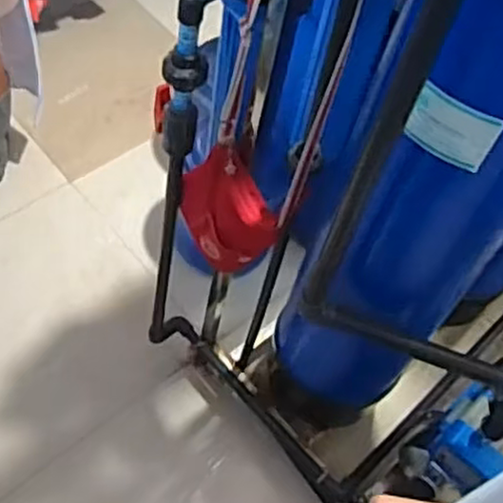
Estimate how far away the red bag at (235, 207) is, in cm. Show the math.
Endpoints: (196, 164), (253, 265)
Real size: about 17.8 cm
Size in pixels = sqrt((253 - 196)^2 + (265 - 164)^2) = 116 px
Focal length: about 700 px
Depth = focal length * real size / size in pixels = 700 * 17.8 / 116 = 107.4 cm
